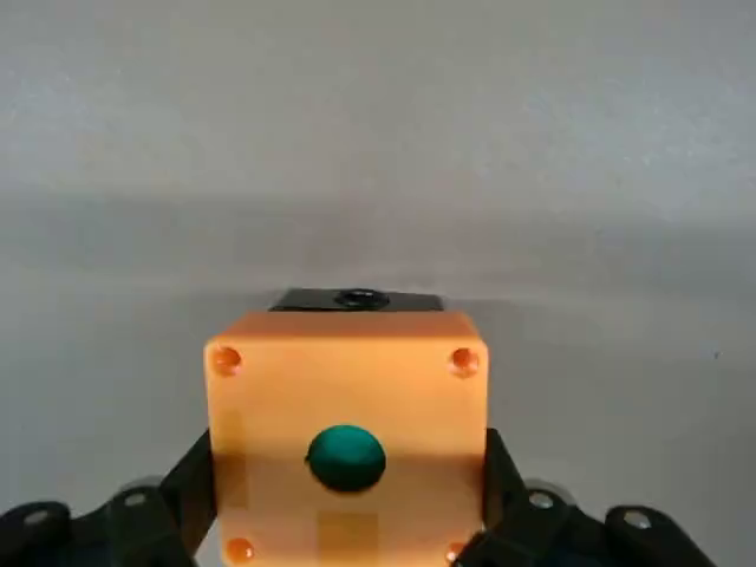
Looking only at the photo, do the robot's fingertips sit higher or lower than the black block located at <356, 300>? Lower.
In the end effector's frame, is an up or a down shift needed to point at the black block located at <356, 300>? Up.
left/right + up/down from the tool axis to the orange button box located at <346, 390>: Left by 0.1 centimetres / up by 2.6 centimetres.
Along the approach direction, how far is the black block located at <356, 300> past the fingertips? 3.7 centimetres.
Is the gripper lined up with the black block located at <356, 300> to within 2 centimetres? No.
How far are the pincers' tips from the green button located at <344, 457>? 2.6 centimetres.
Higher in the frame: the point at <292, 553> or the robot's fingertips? The robot's fingertips.
